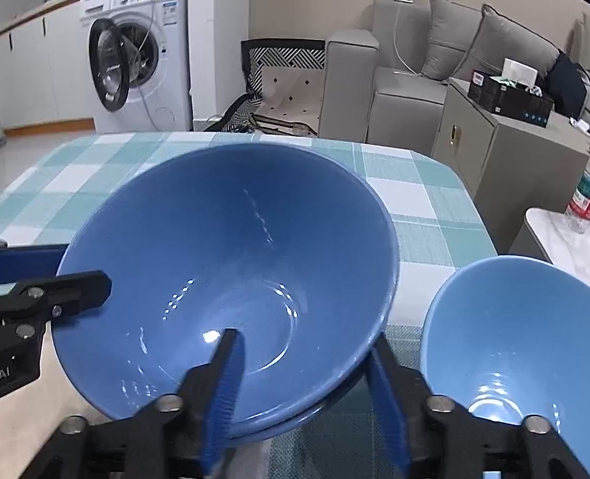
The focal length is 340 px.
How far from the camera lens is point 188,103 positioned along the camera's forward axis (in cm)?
150.8

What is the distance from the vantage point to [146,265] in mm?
192

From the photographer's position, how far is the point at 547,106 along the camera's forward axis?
567 mm

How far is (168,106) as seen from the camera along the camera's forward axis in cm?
148.8

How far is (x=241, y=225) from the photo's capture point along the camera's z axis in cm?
21.5

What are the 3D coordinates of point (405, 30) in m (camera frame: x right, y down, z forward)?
(0.557, -1.090, 1.427)

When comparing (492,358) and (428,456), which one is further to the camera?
(492,358)

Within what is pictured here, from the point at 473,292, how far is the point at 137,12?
169.2cm

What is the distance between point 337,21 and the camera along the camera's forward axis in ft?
5.224

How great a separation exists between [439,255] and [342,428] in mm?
194

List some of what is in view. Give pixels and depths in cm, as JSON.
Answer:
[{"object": "smaller light-blue bowl", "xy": [541, 371], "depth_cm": 17.0}, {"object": "large dark-blue bowl", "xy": [228, 272], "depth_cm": 21.4}]

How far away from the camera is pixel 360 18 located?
5.104ft

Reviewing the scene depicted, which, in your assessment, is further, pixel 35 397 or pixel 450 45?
pixel 450 45

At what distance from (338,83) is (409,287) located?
3.448 feet

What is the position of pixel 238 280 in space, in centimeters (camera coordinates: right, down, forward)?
(-3.6, 2.6, 21.2)

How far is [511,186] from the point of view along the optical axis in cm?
62.4

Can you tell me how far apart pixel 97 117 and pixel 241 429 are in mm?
1960

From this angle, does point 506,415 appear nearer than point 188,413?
No
